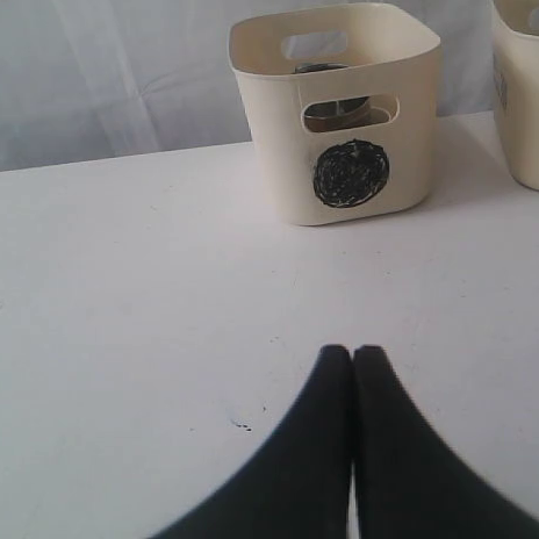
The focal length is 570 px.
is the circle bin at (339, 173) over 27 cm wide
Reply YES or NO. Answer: NO
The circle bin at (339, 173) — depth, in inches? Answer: Approx. 19.2 in
